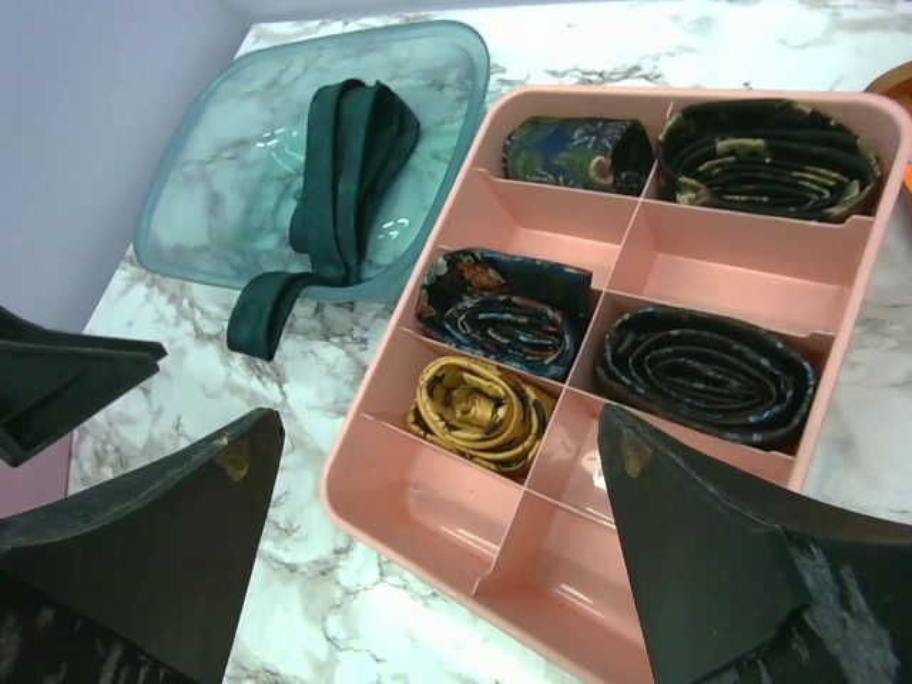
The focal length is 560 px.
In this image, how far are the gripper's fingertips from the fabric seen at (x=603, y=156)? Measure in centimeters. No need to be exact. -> 24 centimeters
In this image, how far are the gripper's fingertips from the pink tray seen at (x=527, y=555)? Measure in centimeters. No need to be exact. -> 21 centimeters
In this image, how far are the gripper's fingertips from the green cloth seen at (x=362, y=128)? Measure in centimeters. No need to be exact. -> 40 centimeters
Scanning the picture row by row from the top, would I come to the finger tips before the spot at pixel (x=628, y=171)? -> no
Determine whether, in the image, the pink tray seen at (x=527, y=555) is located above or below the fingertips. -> below
